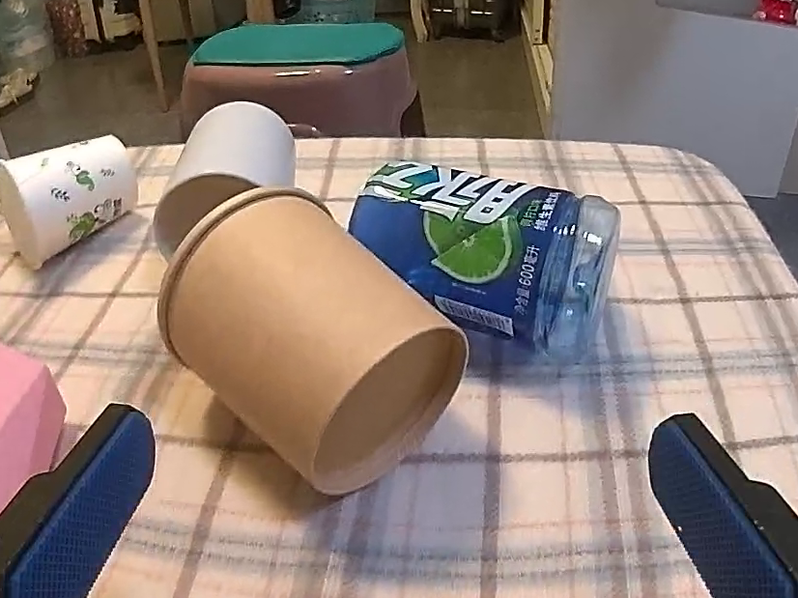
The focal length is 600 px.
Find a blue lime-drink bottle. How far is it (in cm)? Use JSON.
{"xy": [514, 260], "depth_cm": 22.8}
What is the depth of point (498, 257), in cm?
23.1
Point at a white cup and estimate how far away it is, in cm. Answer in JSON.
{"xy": [58, 195], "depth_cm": 30.6}
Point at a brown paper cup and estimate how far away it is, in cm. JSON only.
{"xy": [278, 308], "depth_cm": 18.5}
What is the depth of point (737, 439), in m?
0.209
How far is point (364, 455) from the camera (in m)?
0.194
